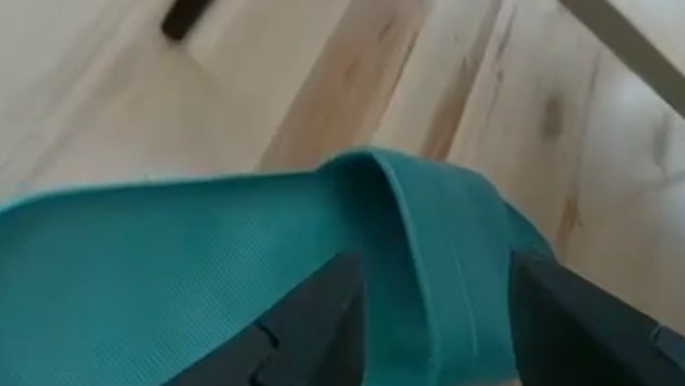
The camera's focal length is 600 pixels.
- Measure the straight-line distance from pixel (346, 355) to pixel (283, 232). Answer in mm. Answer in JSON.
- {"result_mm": 176}
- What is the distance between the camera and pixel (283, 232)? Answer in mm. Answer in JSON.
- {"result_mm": 254}
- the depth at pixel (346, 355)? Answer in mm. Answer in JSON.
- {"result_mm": 80}
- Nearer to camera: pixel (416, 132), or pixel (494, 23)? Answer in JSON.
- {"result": "pixel (416, 132)"}
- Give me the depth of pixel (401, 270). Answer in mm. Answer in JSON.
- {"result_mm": 260}
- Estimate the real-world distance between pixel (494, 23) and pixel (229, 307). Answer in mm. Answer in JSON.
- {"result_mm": 260}
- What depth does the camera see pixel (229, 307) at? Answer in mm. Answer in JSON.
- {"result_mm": 233}
